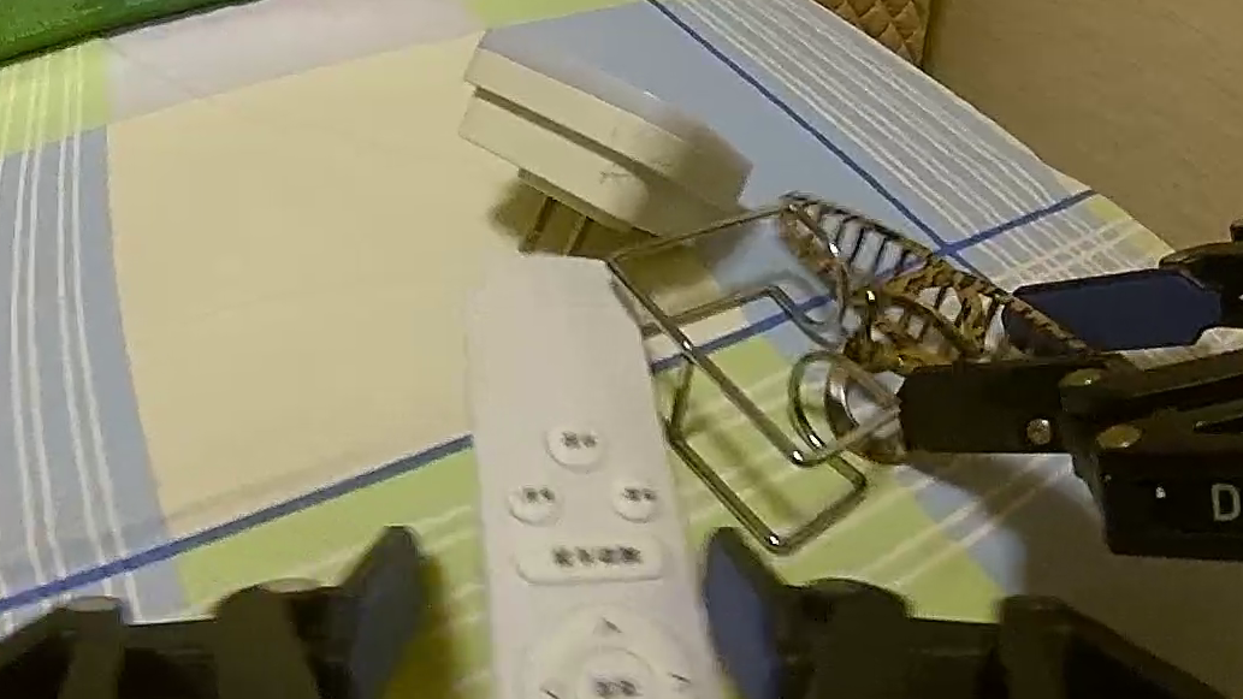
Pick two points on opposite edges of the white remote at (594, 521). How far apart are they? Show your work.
Actual size: about 3.7 cm
Edges: (481, 529), (684, 516)
Size in the image = sqrt((684 - 481)^2 + (529 - 516)^2) = 203 px
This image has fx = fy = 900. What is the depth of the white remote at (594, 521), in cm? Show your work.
Distance from the camera = focal length * actual size / size in the image = 900 * 3.7 / 203 = 16.4 cm
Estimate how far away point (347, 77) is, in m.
0.300
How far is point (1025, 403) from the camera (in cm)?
15.9
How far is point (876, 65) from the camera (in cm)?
33.4
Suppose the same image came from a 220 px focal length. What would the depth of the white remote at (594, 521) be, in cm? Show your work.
Distance from the camera = focal length * actual size / size in the image = 220 * 3.7 / 203 = 4.0 cm
